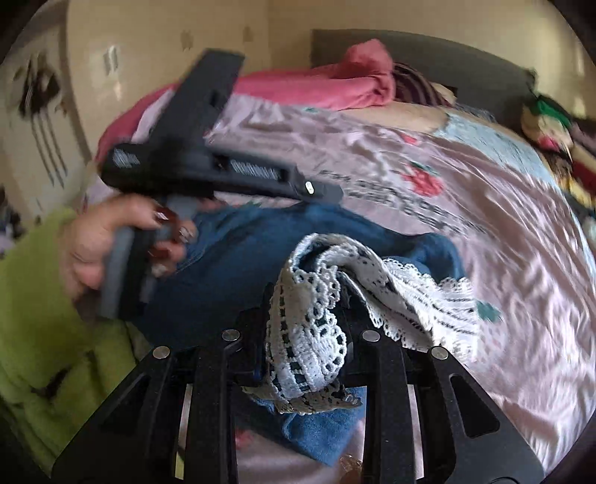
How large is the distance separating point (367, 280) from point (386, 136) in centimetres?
50.5

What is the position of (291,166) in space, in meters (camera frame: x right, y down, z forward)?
(-0.003, -0.039, 0.123)

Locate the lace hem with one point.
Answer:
(309,354)

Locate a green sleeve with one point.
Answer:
[37, 298]

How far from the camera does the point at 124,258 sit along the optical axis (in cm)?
11.9

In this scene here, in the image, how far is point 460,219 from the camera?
0.885 feet

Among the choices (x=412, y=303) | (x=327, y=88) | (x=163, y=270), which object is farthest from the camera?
(x=327, y=88)

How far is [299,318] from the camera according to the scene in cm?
7.9

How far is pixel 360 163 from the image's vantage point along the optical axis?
381 millimetres

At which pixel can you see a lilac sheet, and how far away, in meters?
(484, 223), 0.259 meters

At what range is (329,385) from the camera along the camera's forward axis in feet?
0.234

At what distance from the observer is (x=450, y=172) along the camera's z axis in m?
0.356

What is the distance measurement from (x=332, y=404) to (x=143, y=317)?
0.656ft

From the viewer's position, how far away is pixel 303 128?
0.507 metres

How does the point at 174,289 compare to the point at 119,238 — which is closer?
the point at 119,238

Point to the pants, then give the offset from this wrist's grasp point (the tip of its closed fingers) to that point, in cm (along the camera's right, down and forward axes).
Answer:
[253, 253], offset (-4.5, -2.1, 9.8)

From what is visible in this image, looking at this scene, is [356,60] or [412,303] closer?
[412,303]

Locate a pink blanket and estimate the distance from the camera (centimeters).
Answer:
(316,86), 75.6 centimeters

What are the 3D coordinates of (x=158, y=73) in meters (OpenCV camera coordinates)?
(-1.326, -1.566, 1.465)

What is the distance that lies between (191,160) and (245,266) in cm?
13.2

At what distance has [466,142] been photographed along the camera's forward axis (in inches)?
22.68

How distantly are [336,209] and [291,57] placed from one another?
285.2cm
